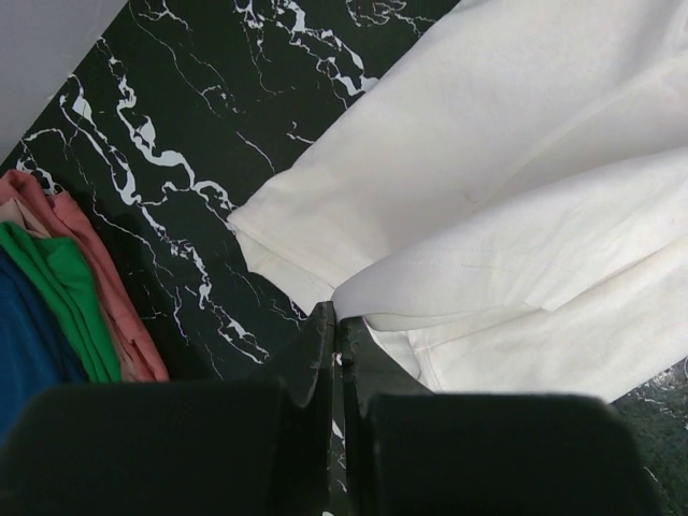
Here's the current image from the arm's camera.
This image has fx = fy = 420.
1. Give me the depth of the spot at pixel (x=381, y=96).
Approx. 266 mm.
2. What depth does the camera see the spot at pixel (x=110, y=264) at?
Approx. 335 mm.
3. How far does the camera sit from the spot at pixel (x=573, y=34)?
Approx. 241 mm.
4. The spot at pixel (x=320, y=311) or the spot at pixel (x=120, y=235): which one is farther away from the camera?
The spot at pixel (x=120, y=235).
5. From where this photo was taken, how far away is the spot at pixel (x=154, y=252)?
Approx. 332 mm.
6. Judge whether the spot at pixel (x=304, y=146) lies more than 670 mm away from the camera.
No.
